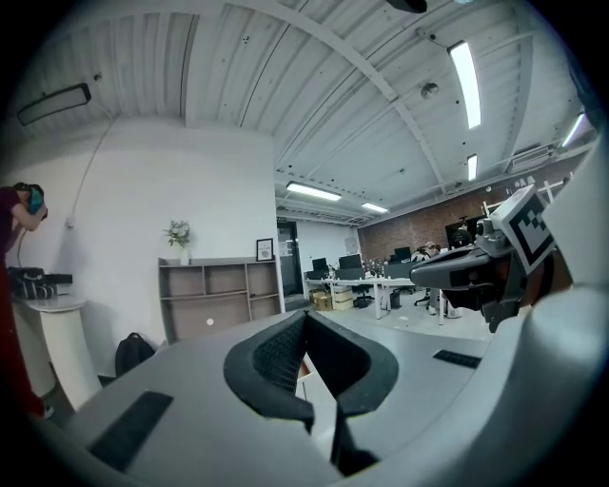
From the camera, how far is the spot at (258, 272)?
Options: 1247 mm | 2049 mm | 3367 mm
1247 mm
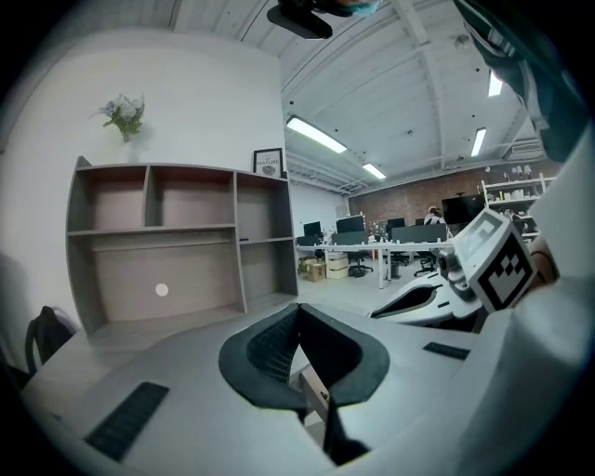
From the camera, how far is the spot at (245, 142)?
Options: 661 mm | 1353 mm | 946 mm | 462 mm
661 mm
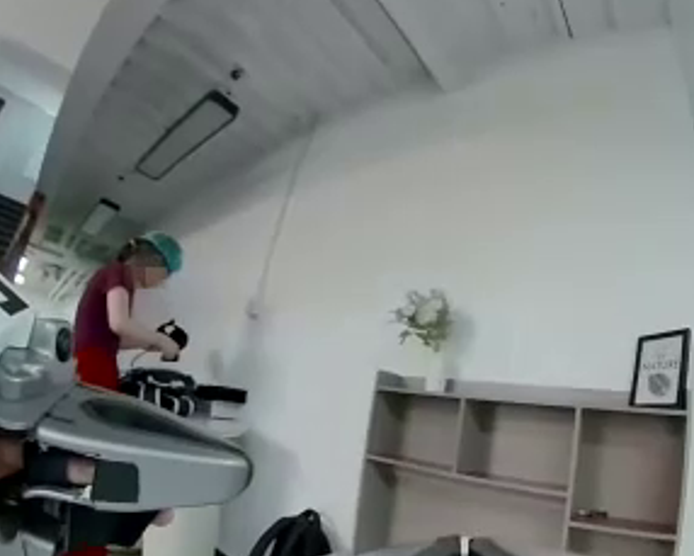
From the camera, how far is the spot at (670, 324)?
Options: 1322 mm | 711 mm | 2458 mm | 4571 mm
711 mm
